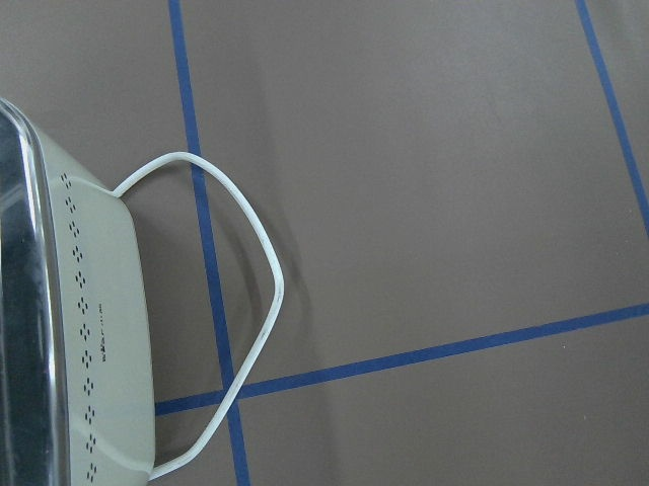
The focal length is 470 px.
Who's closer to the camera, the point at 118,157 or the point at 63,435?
The point at 63,435

